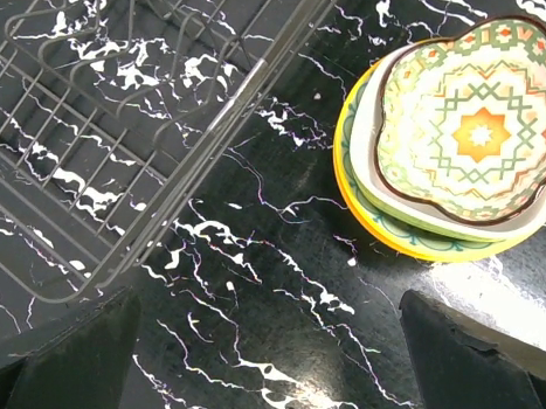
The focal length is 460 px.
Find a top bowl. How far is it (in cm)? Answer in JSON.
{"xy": [488, 117], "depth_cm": 23.4}
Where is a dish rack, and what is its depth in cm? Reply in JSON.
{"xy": [90, 82], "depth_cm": 37.3}
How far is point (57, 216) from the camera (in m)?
0.365
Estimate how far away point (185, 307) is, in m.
0.340
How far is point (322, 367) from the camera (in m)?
0.320
